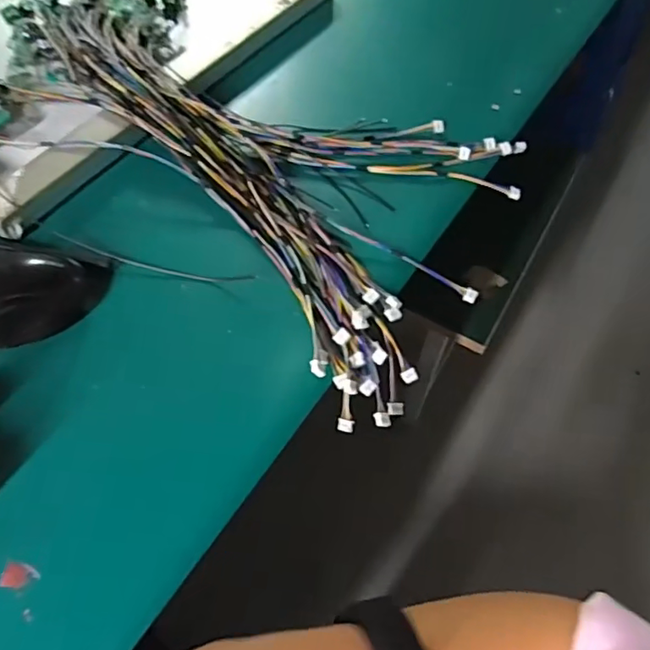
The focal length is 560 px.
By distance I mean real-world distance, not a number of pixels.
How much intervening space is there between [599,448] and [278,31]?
945mm

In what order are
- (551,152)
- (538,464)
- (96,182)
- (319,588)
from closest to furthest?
(96,182), (551,152), (319,588), (538,464)

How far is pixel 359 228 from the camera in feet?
1.42

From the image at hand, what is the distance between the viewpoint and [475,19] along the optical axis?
59.7 centimetres

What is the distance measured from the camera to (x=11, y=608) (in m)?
0.30

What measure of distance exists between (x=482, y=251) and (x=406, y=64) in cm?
30.3

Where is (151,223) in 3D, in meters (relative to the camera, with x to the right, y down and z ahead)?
(-0.131, -0.077, 0.430)

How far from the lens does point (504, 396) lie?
118.6 centimetres

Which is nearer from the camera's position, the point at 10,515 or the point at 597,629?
the point at 597,629

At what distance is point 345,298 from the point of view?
15.41 inches

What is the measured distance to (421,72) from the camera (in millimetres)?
545

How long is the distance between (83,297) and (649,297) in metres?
1.38

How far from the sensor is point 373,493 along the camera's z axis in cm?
102.1

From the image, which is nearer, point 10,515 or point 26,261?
point 10,515

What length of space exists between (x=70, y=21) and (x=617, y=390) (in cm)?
112.1

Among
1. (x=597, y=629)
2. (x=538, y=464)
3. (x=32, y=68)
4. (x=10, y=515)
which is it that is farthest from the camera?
(x=538, y=464)

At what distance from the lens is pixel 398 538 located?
101.3 centimetres

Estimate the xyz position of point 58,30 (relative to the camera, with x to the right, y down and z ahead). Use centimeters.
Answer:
(-22.9, -25.5, 49.9)

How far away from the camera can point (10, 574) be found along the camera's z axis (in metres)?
0.30

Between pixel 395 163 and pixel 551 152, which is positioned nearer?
pixel 395 163

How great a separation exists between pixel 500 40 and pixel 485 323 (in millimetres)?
320

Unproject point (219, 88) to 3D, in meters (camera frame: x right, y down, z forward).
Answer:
(-0.092, -0.209, 0.504)

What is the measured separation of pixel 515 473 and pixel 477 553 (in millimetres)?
174
